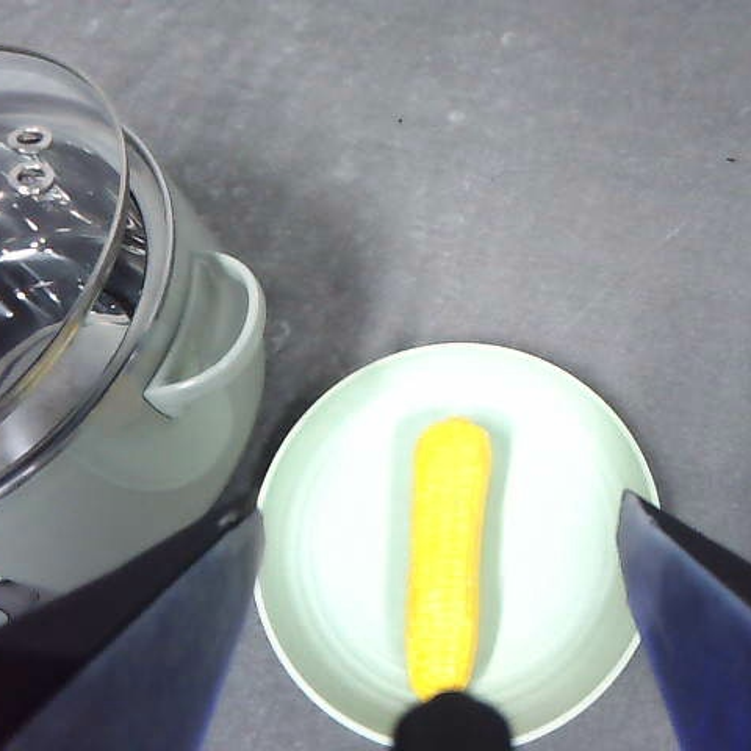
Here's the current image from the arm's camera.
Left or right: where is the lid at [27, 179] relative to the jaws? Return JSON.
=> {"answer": "left"}
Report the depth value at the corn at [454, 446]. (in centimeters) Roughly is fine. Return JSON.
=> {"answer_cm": 35}
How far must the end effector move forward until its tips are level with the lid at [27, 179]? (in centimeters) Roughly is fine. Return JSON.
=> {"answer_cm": 28}
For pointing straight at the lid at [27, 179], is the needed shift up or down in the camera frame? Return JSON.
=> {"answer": "up"}
